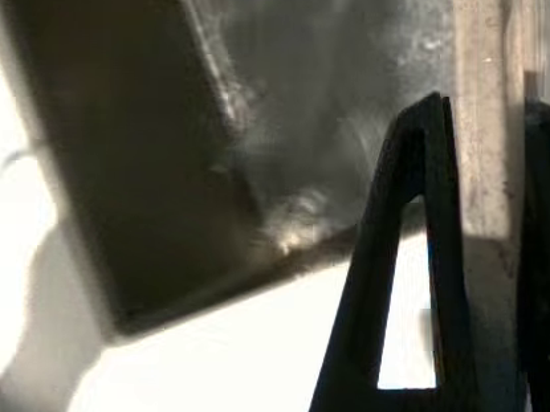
**Question:** Looking at this photo, what's the depth of the point at column 215, row 146?
(A) 83 cm (B) 44 cm
**Answer:** (A) 83 cm

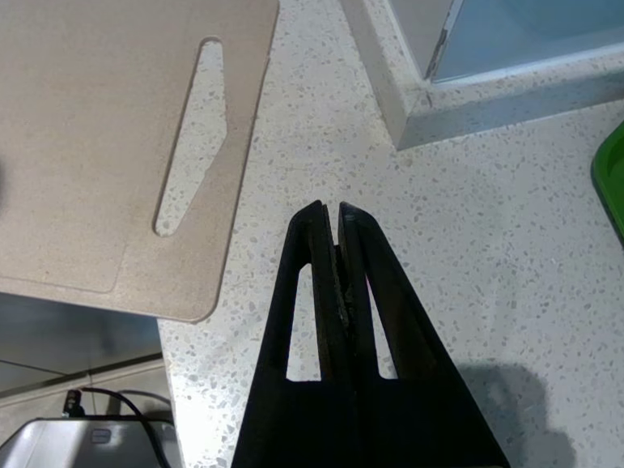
**Question:** Looking at this photo, what's the depth of the point at column 239, row 162?
(A) 34 cm (B) 23 cm (C) 52 cm (D) 77 cm
**Answer:** (A) 34 cm

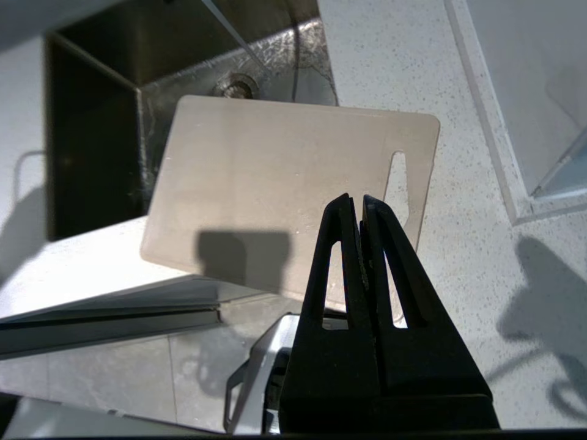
**Question:** Looking at this photo, what's the depth of the point at column 252, row 168?
(A) 112 cm (B) 55 cm
**Answer:** (B) 55 cm

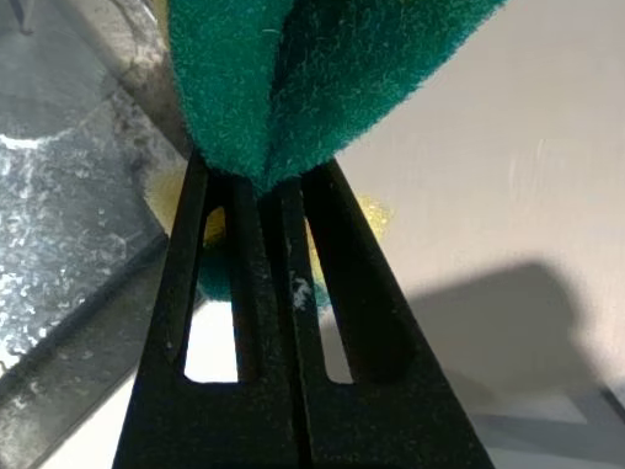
**Question:** Looking at this photo, what's the depth of the point at column 47, row 315?
(A) 34 cm (B) 62 cm (C) 113 cm (D) 207 cm
**Answer:** (B) 62 cm

